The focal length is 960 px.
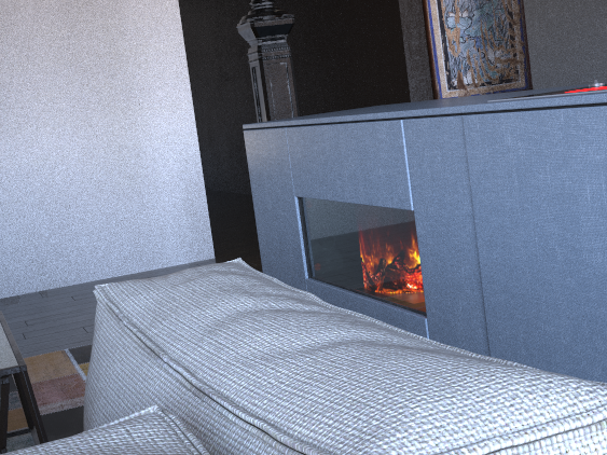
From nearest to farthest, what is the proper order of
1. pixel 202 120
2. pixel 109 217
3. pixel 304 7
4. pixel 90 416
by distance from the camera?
1. pixel 90 416
2. pixel 109 217
3. pixel 304 7
4. pixel 202 120

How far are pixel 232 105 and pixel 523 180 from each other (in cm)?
821

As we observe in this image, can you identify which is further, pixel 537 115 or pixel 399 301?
pixel 399 301

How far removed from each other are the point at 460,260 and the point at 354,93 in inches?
196

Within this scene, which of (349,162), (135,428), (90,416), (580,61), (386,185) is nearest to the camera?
(135,428)

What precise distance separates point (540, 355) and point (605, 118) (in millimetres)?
594

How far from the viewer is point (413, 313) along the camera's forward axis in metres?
2.70

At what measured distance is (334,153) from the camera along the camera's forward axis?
300 centimetres

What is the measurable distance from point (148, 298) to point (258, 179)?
2.36 meters

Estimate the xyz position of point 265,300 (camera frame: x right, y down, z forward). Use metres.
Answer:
(-0.05, 0.09, 1.22)

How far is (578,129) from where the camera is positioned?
1871 millimetres

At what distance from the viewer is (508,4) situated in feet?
21.7

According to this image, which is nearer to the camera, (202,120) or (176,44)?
(176,44)

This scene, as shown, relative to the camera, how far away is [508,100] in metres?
2.14

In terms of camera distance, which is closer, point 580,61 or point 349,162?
point 349,162

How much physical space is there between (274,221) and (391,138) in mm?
1109

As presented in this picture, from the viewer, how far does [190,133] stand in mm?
5906

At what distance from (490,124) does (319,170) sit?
1050mm

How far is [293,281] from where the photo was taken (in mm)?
3558

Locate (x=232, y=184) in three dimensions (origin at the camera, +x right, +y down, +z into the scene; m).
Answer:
(-0.79, -0.47, 10.59)

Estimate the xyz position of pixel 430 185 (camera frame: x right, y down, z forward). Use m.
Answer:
(0.33, -0.11, 2.47)

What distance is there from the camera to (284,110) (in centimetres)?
407

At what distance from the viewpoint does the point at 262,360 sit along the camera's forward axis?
0.96 meters
